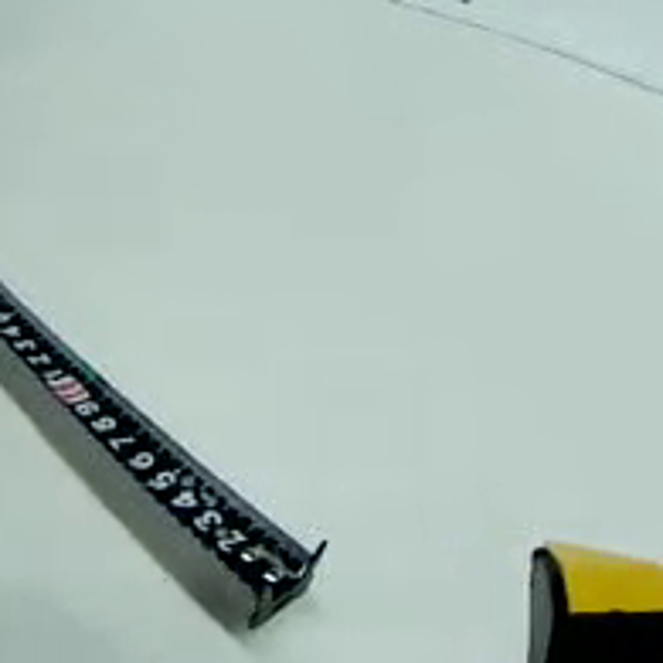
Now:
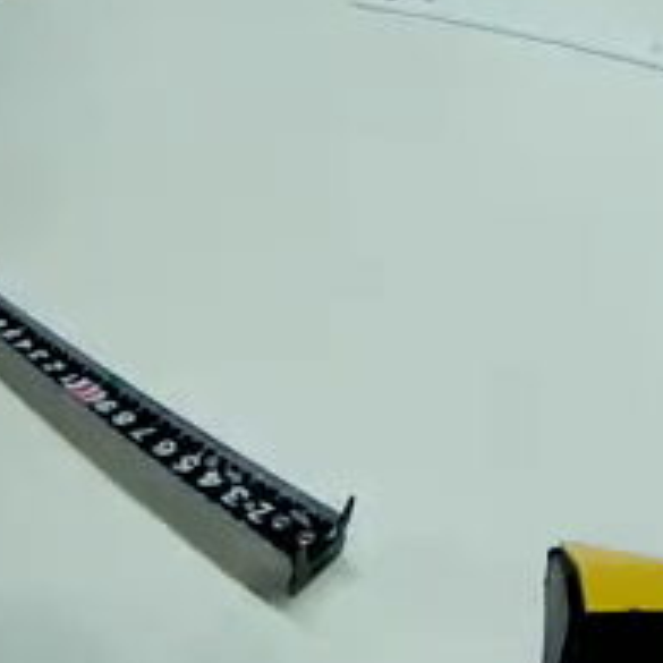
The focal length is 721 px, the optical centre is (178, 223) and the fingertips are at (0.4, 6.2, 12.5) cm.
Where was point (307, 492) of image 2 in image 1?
[281, 528]
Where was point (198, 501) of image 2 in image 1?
[170, 522]
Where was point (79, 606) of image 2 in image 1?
[41, 615]
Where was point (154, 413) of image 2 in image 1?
[135, 421]
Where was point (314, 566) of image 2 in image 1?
[278, 602]
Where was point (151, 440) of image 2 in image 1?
[129, 450]
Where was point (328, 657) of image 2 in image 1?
out of view
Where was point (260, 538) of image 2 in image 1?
[227, 569]
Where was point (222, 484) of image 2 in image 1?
[196, 506]
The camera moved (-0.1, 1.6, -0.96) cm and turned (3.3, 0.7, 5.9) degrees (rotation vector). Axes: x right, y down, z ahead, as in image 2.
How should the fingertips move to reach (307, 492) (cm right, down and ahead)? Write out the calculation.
In image 1: (281, 528)
Lens distortion: large, but it has little effect on this depth
Without the rotation = (281, 528) rotated by (-3.3, -0.7, -5.9) degrees = (308, 565)
Disparity in y = 565 − 492 = 73 px
Pixels from centre = 565 − 223 = 342 px
Depth = (focal length × move down − pixels from centre × move ahead) / disparity = (721 × 1.6 − 342 × (-0.96)) / 73 = (1153.6 − (-328.32)) / 73 = 1481.92 / 73 = 20.3 cm
Right of the camera ≈ 3.9 cm
Down from the camera ≈ 8.1 cm
Offset = (right, down, depth) − fingertips = (3.9, 8.1, 20.3) − (0.4, 6.2, 12.5) = (3.5, 1.9, 7.8) cm
Between the fingers? no
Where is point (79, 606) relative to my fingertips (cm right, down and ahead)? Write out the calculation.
In image 1: (41, 615)
Lens distortion: too large to triangulate
Depth ≈ 18.5 cm
Right of the camera ≈ -2.8 cm
Down from the camera ≈ 11.0 cm
Offset = (right, down, depth) − fingertips = (-2.8, 11.0, 18.5) − (0.4, 6.2, 12.5) = (-3.2, 4.8, 6.0) cm
Between the fingers? no
